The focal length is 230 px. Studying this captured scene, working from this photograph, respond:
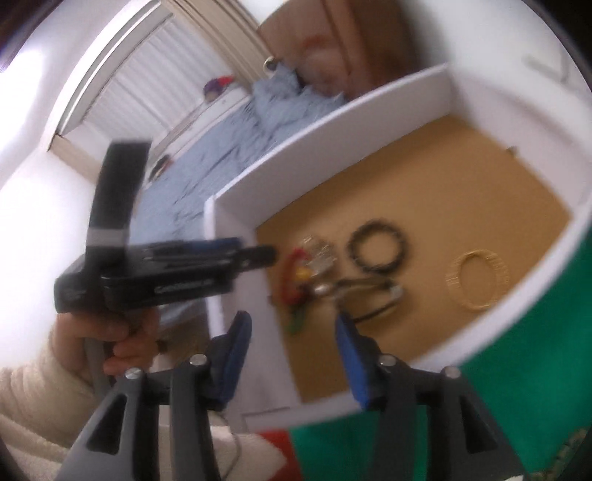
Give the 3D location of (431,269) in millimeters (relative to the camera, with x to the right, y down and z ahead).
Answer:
(156, 16, 220)

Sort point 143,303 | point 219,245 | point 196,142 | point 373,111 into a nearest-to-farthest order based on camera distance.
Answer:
point 143,303, point 219,245, point 373,111, point 196,142

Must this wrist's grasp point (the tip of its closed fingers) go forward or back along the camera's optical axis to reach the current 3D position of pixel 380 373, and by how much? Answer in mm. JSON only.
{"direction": "back", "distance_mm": 58}

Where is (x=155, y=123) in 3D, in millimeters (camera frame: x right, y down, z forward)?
(-2210, -2131, 2725)

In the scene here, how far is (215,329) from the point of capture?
203mm

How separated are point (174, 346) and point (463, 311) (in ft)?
6.388

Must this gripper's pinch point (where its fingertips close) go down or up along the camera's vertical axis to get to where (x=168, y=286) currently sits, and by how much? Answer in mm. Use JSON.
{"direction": "up", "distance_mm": 20}

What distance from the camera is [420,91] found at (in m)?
0.244

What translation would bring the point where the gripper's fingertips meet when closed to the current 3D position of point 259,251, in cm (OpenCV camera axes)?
(-2.7, -4.0, 5.3)

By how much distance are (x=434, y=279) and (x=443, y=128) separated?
27.6 centimetres

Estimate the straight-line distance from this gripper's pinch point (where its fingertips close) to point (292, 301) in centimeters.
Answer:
16.4

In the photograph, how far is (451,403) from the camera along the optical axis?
4.8 centimetres

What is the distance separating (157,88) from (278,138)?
3.063 metres

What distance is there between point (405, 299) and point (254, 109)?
5.617 feet

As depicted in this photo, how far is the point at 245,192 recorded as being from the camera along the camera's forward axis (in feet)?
1.076

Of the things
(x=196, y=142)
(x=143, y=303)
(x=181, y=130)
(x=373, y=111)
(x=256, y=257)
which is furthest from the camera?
(x=181, y=130)

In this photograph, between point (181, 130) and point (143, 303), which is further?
point (181, 130)

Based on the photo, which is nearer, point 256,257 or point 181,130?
point 256,257

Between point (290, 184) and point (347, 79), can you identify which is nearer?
point (290, 184)

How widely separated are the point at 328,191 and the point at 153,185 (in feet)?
7.752

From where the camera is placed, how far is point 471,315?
17.4cm

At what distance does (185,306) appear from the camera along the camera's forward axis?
3.412 feet

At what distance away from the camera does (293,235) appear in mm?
342

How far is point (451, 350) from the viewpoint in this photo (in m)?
0.106

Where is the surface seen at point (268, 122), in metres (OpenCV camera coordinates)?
(-0.125, -0.707, 1.058)

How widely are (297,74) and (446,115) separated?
123.5cm

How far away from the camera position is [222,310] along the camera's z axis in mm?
210
